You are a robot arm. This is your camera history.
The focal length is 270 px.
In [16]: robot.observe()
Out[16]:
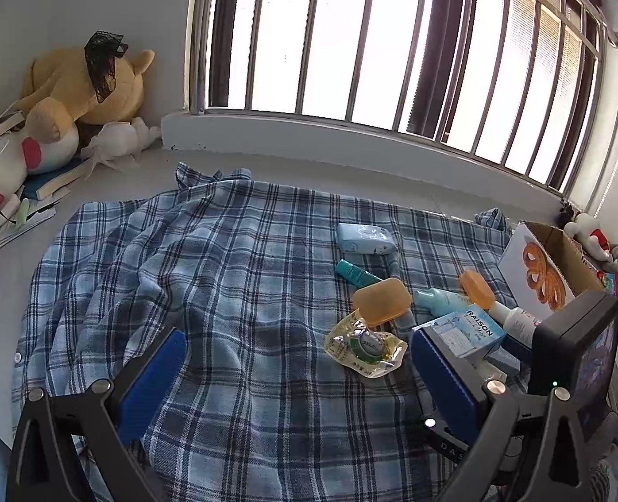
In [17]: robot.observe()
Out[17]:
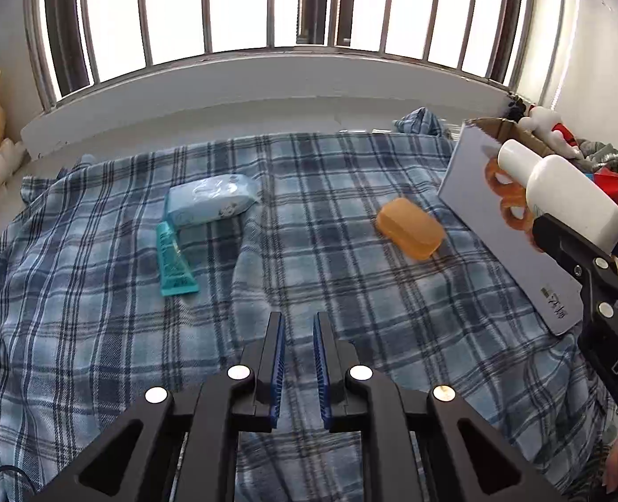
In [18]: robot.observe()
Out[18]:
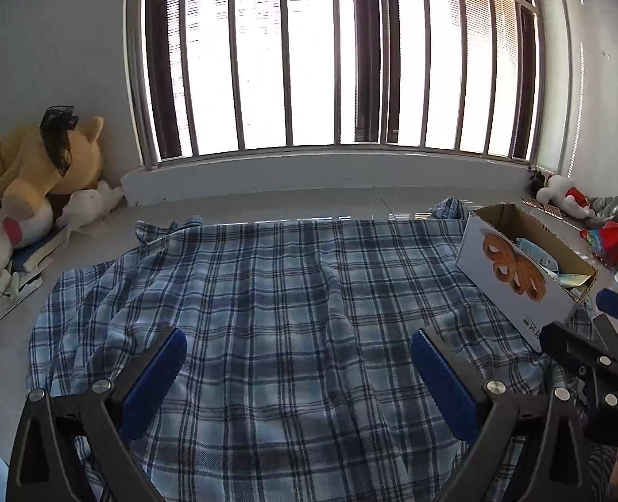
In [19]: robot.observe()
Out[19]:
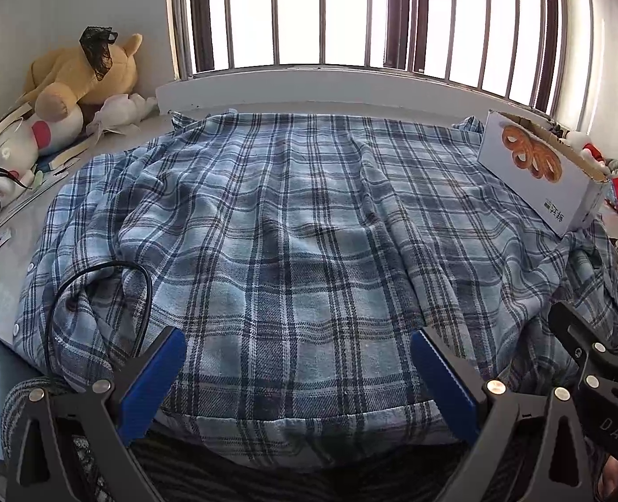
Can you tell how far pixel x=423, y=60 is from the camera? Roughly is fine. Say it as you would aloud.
Five hundred fifty-seven millimetres
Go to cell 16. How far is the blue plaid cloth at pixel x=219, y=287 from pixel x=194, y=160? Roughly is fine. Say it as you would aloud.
Three hundred ninety-one millimetres
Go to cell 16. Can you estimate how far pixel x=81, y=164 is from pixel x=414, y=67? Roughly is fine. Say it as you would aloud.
Eight hundred eight millimetres
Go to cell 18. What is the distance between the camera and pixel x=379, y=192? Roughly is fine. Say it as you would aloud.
Six hundred twenty-nine millimetres
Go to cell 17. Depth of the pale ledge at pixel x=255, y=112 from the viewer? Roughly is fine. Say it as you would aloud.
Four hundred six millimetres
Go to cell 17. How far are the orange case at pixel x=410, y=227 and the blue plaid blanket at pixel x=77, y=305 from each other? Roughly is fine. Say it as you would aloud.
Two hundred ninety-three millimetres
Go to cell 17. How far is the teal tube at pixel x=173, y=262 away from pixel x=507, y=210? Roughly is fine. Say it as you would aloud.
Two hundred eighty-six millimetres
